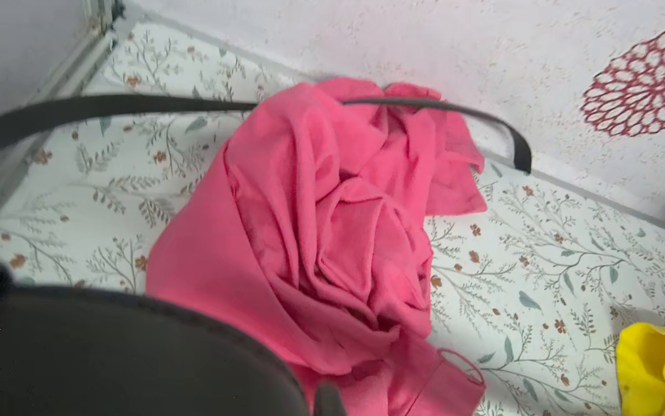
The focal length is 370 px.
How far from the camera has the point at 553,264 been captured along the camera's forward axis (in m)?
0.51

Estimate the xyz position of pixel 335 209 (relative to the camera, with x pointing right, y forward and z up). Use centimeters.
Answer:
(0.1, 36.7, -0.1)

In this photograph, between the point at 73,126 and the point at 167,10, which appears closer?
the point at 73,126

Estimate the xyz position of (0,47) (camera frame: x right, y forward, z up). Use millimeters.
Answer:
(-322, 334, 146)

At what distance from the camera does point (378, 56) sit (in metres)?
0.53

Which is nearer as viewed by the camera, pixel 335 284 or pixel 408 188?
pixel 335 284

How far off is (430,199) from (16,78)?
477mm

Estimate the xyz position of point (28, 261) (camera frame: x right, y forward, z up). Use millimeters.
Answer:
(-255, 298, -42)

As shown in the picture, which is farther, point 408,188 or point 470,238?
point 470,238

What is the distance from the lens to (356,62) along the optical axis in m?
0.54

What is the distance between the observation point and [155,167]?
376 millimetres

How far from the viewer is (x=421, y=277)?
1.292 feet

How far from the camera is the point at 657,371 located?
0.47m

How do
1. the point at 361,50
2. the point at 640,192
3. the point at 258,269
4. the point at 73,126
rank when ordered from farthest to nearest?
1. the point at 640,192
2. the point at 361,50
3. the point at 73,126
4. the point at 258,269

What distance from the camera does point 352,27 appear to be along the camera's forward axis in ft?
1.65

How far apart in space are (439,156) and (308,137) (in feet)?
0.72

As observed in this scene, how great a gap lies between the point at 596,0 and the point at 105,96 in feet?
1.83

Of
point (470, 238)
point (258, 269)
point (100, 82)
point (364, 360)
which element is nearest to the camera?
point (258, 269)

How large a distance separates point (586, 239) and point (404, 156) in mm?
315

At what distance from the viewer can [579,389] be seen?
1.407ft

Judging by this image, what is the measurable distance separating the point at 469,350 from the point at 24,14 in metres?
0.56

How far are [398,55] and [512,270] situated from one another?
0.31 meters

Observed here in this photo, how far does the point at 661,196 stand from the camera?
650 mm
